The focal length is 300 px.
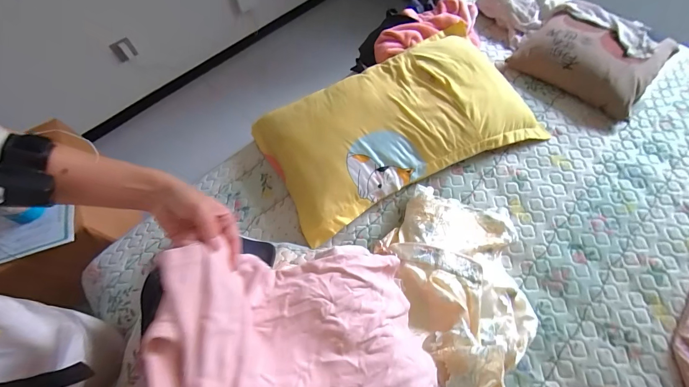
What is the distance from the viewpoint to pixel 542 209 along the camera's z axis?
0.74m

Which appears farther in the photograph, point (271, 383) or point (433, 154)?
point (433, 154)

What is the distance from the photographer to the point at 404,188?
764 millimetres

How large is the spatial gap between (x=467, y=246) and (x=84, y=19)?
173.6 cm

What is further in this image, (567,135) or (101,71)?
(101,71)

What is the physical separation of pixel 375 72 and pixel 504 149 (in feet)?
1.35

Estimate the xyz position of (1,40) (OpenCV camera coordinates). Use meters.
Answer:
(-1.393, -0.622, 1.221)

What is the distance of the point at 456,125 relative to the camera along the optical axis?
0.75 m

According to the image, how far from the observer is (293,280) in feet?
1.50

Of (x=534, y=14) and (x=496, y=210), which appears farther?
(x=534, y=14)

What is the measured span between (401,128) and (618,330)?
0.63 meters

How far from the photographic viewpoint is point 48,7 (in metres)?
1.21

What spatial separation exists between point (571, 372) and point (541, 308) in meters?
0.12

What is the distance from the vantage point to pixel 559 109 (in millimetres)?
892

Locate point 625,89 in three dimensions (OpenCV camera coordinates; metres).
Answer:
(0.776, -0.289, 0.832)

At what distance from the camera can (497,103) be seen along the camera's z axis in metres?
0.79

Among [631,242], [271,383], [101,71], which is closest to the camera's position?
[271,383]

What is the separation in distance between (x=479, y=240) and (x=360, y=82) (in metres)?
0.49

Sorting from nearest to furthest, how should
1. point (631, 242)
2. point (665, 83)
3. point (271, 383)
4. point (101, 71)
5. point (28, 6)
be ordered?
1. point (271, 383)
2. point (631, 242)
3. point (665, 83)
4. point (28, 6)
5. point (101, 71)

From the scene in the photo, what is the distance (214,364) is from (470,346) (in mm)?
410

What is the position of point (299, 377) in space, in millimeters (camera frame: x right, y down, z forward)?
(-59, 243, 396)

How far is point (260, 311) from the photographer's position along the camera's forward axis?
1.374 ft

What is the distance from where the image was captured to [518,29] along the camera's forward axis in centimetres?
102.5
